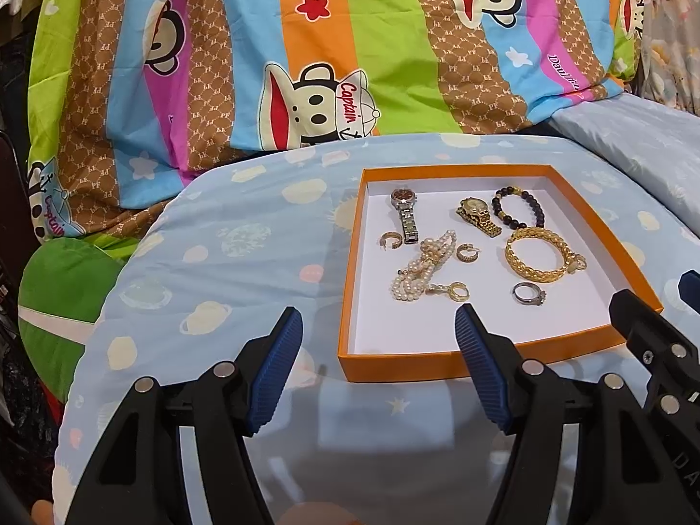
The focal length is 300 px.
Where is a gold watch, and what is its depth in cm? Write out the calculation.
Position in the image: (472, 211)
Edge pixels: (460, 201), (501, 228)
Span in pixels = √((501 − 460)² + (228 − 201)²) = 49 px
Physical span ≈ 4.5 cm
Depth = focal length × physical span ÷ span in pixels = 300 × 4.5 ÷ 49 = 27.6 cm
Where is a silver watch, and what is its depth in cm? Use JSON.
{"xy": [402, 197], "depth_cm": 28.7}
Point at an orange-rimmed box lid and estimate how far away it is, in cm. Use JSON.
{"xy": [439, 186], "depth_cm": 30.4}
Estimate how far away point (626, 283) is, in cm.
16.5
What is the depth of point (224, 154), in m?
0.476
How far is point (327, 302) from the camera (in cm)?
20.0
